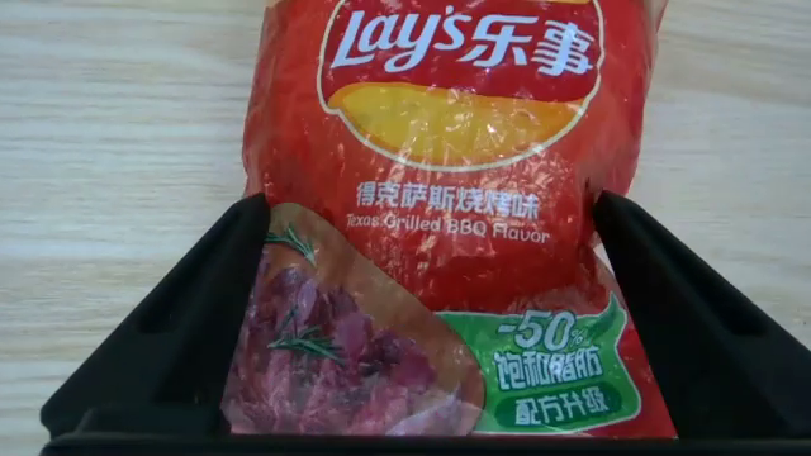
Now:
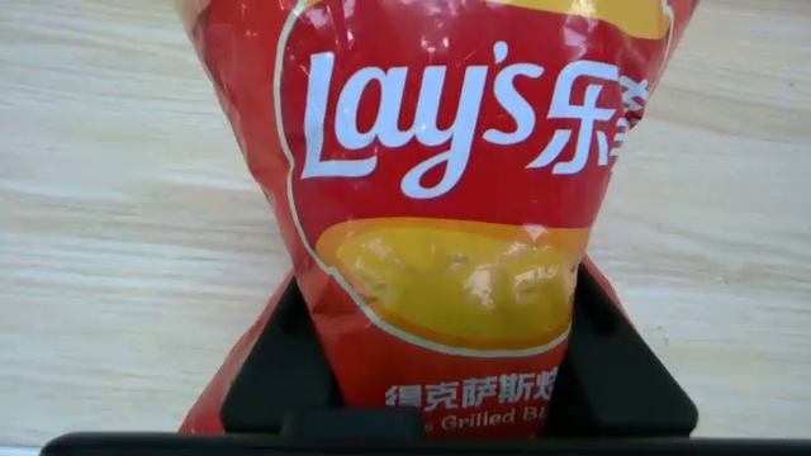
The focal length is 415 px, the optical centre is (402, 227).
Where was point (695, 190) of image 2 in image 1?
[755, 185]
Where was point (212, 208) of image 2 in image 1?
[76, 282]
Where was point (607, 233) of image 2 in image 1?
hidden
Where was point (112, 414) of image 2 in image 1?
out of view
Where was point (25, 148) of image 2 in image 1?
out of view
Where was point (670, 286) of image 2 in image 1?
hidden
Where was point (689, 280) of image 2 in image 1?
hidden
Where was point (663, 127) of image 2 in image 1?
[714, 102]
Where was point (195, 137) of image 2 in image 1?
[41, 170]
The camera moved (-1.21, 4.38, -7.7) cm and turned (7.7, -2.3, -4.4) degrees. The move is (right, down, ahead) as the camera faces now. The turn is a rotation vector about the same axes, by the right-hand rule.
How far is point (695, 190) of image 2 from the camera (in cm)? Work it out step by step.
Match in image 1: (755, 185)
Lens distortion: small
With the camera's turn undone = (755, 185) rotated by (-7.7, 2.3, 4.4) degrees = (785, 269)
Disparity in x = 785 - 695 = 90 px
Pixels from centre = 785 - 402 = 383 px
Depth = (focal length × move right - pixels from centre × move ahead) / disparity = (415 × (-1.21) - 383 × (-7.7)) / 90 = (-502.15 - (-2949.1)) / 90 = 2446.95 / 90 = 27.2 cm
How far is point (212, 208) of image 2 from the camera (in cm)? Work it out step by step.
Match in image 1: (76, 282)
Lens distortion: small
With the camera's turn undone = (76, 282) rotated by (-7.7, 2.3, 4.4) degrees = (90, 313)
Disparity in x = 90 - 212 = -122 px
Pixels from centre = 90 - 402 = -312 px
Depth = (focal length × move right - pixels from centre × move ahead) / disparity = (415 × (-1.21) - (-312) × (-7.7)) / (-122) = (-502.15 - 2402.4) / (-122) = -2904.55 / (-122) = 23.8 cm
